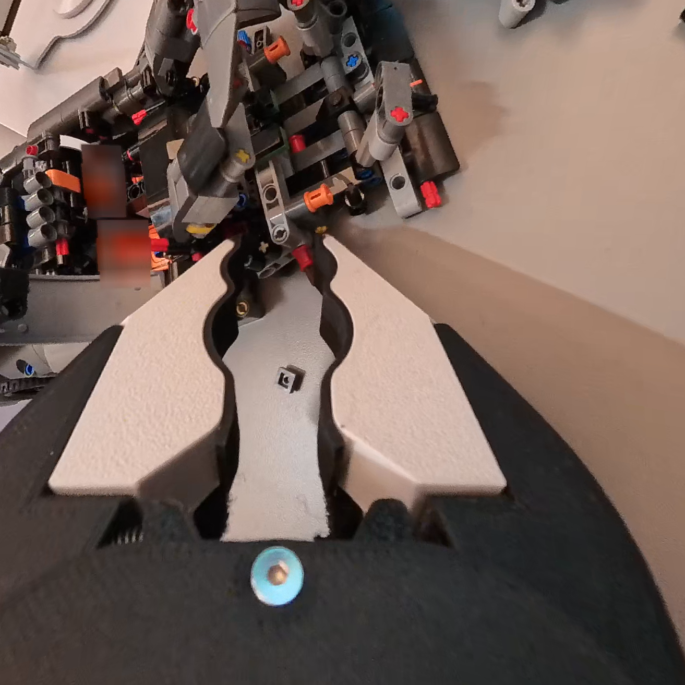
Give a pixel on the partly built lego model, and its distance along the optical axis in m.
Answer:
(267, 119), 0.143 m

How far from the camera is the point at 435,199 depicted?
5.63 inches

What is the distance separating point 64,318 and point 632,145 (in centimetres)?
18.5

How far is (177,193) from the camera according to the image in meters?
0.117

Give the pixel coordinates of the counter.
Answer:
[592, 217]

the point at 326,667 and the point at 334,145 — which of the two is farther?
the point at 334,145

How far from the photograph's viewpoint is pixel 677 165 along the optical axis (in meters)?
0.126

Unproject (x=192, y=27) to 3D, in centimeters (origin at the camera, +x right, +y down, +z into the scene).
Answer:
(-4.5, -9.5, 10.9)

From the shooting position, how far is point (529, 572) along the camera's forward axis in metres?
0.062

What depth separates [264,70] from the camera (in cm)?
14.1

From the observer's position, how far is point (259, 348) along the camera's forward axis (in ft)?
0.582

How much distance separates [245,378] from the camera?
0.589 ft

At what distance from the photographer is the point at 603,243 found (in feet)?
0.436

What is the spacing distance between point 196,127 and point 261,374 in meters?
0.103

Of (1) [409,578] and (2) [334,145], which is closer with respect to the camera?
(1) [409,578]

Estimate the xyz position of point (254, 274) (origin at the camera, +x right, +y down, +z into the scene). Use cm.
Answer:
(-3.9, -3.0, 17.5)

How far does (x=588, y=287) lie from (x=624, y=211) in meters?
0.024

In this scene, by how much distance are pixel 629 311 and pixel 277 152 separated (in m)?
0.118
